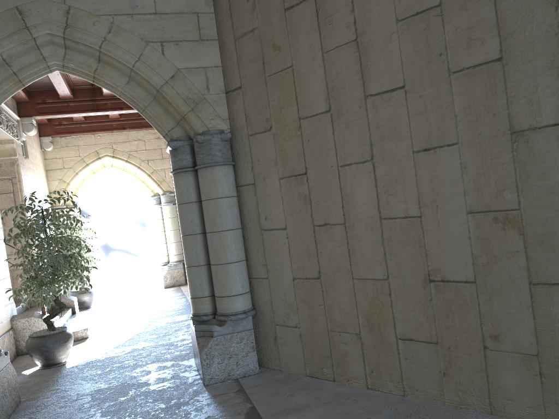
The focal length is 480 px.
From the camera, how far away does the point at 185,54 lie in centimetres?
335

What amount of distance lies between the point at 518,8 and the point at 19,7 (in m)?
2.88

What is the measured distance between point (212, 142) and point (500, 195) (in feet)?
6.33

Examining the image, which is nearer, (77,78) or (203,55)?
(203,55)

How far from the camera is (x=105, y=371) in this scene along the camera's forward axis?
4.05 metres

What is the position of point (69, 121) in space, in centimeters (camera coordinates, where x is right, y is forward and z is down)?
(-364, 838, -191)

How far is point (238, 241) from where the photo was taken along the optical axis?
3448mm

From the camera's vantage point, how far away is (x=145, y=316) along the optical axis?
6.35 metres

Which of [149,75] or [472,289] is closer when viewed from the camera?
[472,289]

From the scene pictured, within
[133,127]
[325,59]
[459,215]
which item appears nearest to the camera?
[459,215]

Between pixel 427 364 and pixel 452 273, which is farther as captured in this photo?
pixel 427 364

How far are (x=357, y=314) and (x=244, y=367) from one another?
3.30 feet

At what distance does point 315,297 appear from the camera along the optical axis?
3145 millimetres

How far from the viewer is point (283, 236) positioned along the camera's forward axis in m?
3.28

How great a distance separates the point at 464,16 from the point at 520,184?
83 centimetres

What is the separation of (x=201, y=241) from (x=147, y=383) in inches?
45.0

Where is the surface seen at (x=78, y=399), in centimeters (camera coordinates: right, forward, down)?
(-143, 345, 119)

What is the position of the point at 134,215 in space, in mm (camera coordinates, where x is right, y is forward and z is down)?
(-3192, 10610, -369)

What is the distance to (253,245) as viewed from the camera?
3515 millimetres

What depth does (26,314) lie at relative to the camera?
5.15 m

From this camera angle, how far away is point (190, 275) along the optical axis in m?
3.55

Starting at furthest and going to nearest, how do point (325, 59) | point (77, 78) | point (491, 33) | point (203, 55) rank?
point (77, 78)
point (203, 55)
point (325, 59)
point (491, 33)

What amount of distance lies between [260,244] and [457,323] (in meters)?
1.49
